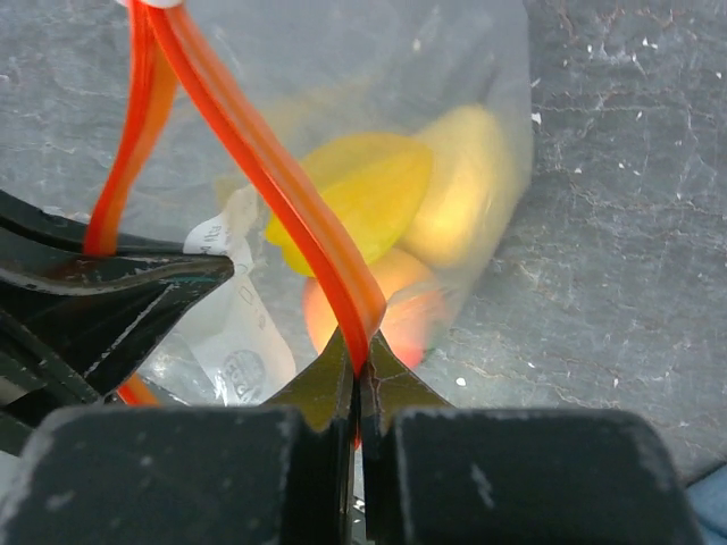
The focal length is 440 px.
1. am i right that the surface at [534, 342] is further from camera than the surface at [36, 202]
Write 1 for yes and 0 for no.
0
2. How far into the scene is the surface at [372, 43], counting from the camera, in mm?
319 millimetres
3. Tell me the distance from the camera to the surface at [140, 201]. Report lengths in mm.
401 millimetres
4. Tell me the distance from the camera to the surface at [67, 293]. Report lengths in mm.
139 millimetres
5. depth of the surface at [309, 69]
Report lengths in mm.
335 millimetres
